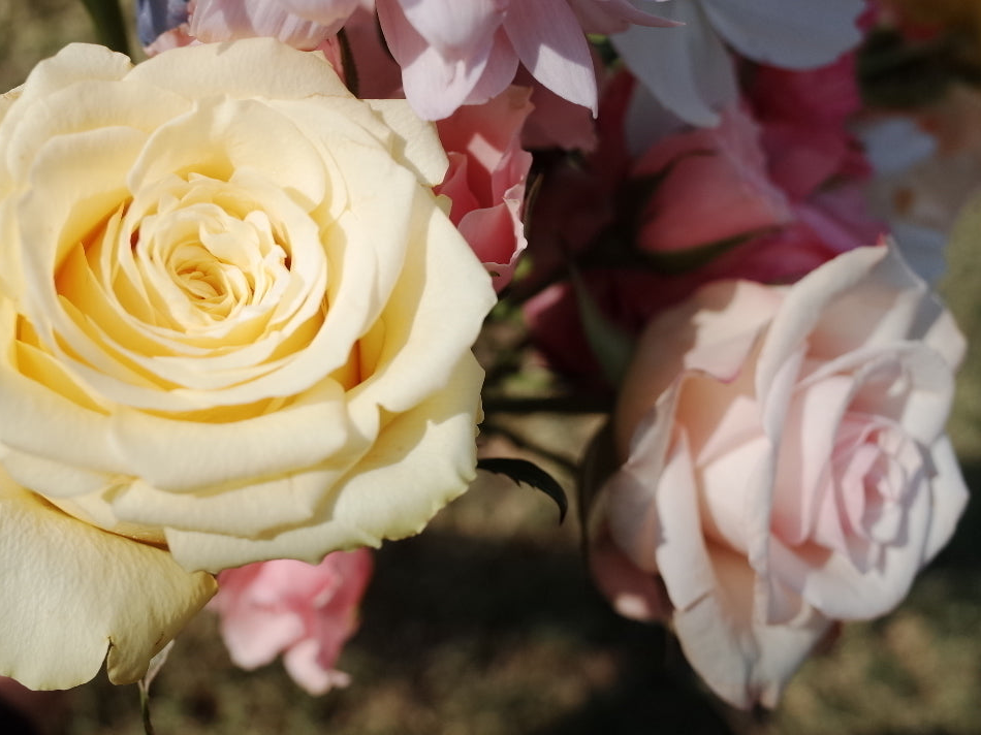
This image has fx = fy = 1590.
* **the pale pink blurred rose at (x=780, y=465)/the outer rose petal at (x=10, y=555) closer to camera:** the outer rose petal
* **the point at (x=710, y=62)/the point at (x=453, y=414) closer to camera:** the point at (x=453, y=414)
* **the cream yellow rose at (x=157, y=346)/the point at (x=963, y=151) closer to camera:** the cream yellow rose at (x=157, y=346)
* **the point at (x=91, y=81) depth from viewpoint:** 20.9 centimetres
* **point-to-point distance the pale pink blurred rose at (x=780, y=465)–the cream yellow rose at (x=157, y=346):** 11.9 centimetres
